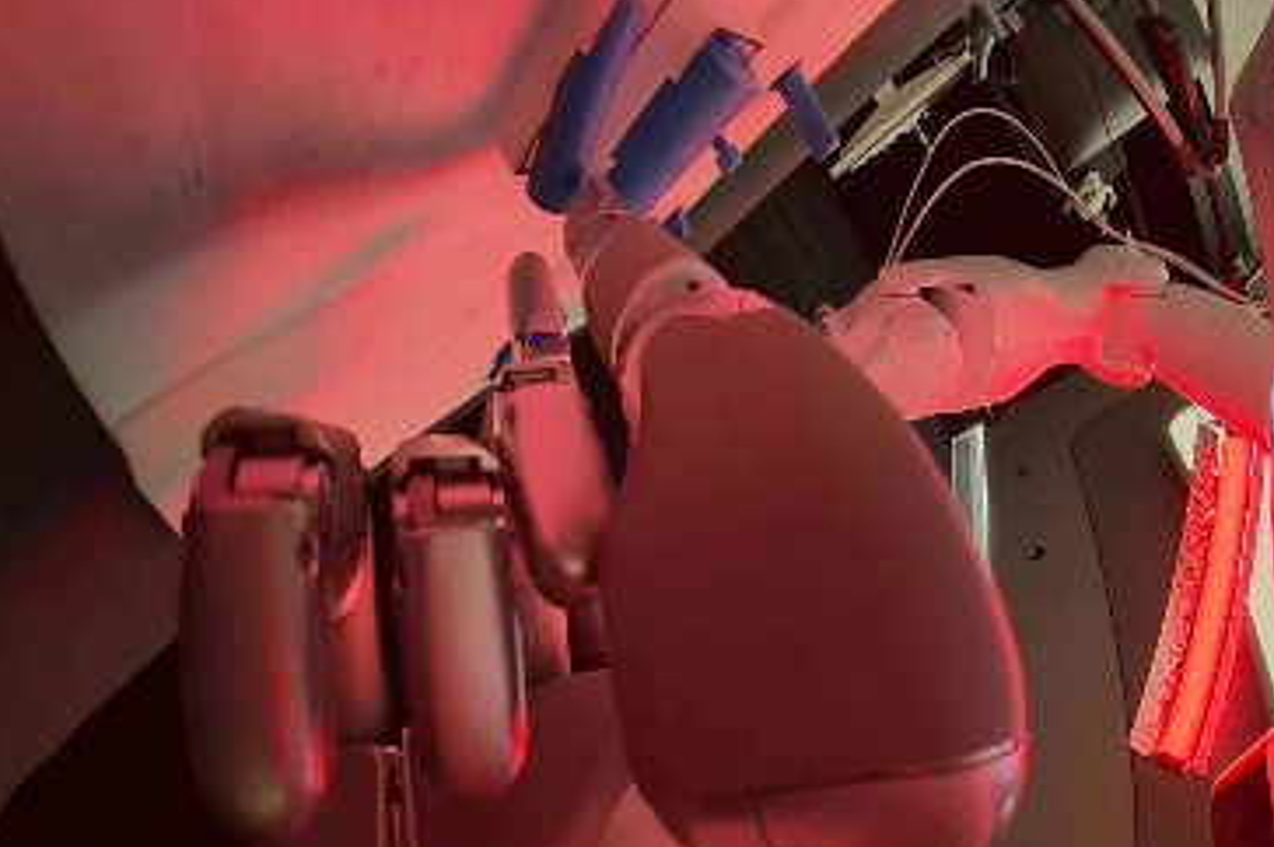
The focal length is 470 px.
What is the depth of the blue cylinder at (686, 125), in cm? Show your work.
Physical span ≈ 1.9 cm
Opposite edges: (656, 97), (705, 142)
Apparent span = √((705 - 656)² + (142 - 97)²) = 67 px
Depth = focal length · physical span / apparent span = 470 · 1.9 / 67 = 13.3 cm
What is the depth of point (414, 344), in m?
0.203
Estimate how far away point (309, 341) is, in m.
0.131
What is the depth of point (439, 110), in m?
0.100
